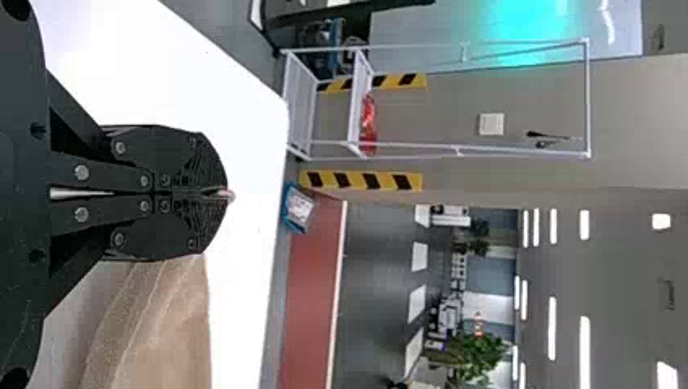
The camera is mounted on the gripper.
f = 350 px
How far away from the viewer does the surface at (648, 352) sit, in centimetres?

336.6 centimetres

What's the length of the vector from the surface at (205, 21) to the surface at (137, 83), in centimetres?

137.6 centimetres

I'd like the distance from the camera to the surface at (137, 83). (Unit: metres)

0.342 metres

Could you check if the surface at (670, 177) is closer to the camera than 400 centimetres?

Yes

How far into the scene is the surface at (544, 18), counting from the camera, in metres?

1.986 metres

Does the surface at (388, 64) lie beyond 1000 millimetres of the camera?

Yes

